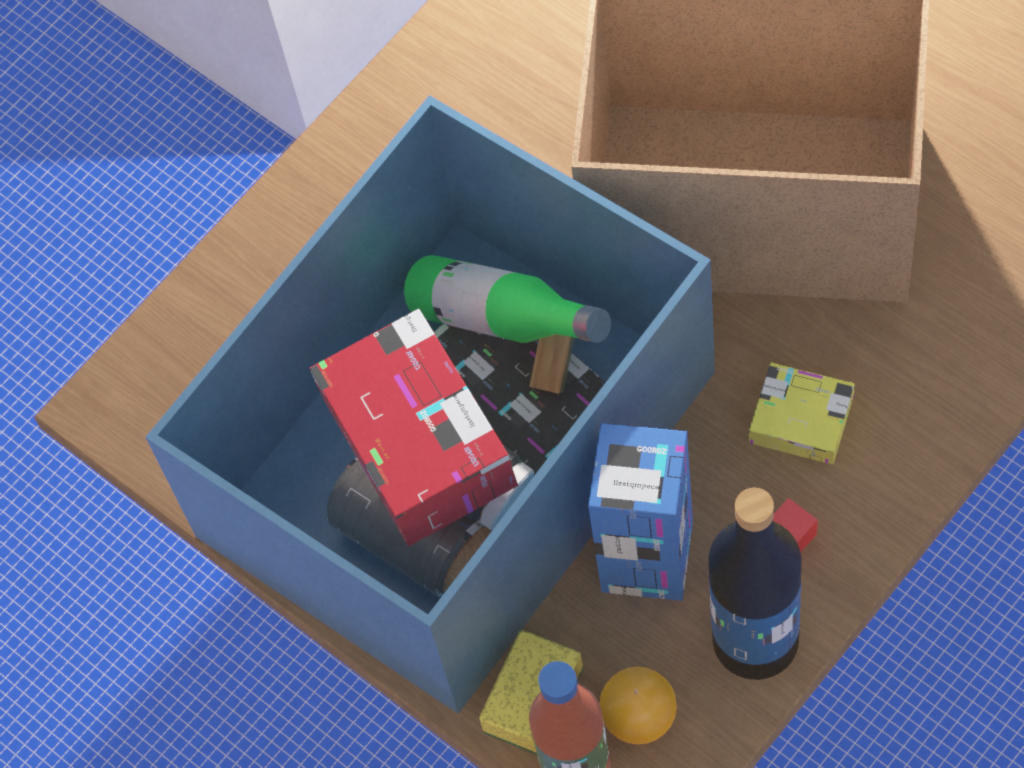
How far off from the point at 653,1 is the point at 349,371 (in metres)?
0.455

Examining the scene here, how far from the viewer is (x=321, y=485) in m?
2.443

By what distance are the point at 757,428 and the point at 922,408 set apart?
0.156 meters

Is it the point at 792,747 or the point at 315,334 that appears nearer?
the point at 315,334

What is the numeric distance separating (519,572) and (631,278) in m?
0.297

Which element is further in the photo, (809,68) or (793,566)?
(809,68)

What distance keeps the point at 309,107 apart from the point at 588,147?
1095mm

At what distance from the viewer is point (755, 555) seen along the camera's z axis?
2.127 meters

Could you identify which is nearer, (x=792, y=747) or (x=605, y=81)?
(x=605, y=81)

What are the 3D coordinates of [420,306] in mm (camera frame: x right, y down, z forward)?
(-84, -71, 2457)

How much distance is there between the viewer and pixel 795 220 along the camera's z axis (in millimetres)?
2358

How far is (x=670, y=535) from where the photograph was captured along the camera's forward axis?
2232 millimetres

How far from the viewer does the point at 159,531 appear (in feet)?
10.819

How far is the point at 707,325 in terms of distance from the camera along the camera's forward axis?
2.361 meters

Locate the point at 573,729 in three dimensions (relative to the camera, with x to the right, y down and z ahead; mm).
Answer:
(50, 279, 2154)

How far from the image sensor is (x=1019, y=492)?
322.2 cm

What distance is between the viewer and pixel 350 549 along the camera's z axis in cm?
241.3
